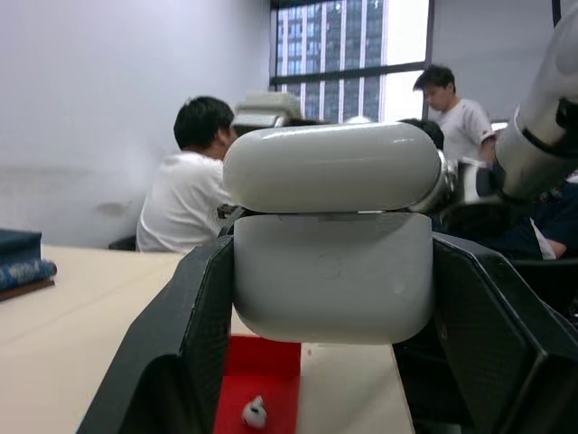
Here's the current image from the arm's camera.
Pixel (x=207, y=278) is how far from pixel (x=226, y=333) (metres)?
0.017 metres
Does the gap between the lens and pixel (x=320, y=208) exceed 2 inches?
yes
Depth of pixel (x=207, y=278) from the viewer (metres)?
Depth: 0.076 metres.
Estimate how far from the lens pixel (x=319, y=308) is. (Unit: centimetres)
8.5 centimetres from the camera.
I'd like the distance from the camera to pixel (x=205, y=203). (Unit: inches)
Pixel (x=205, y=203) sits about 41.1 inches away.
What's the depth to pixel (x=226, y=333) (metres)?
The camera is 0.084 metres from pixel (x=226, y=333).
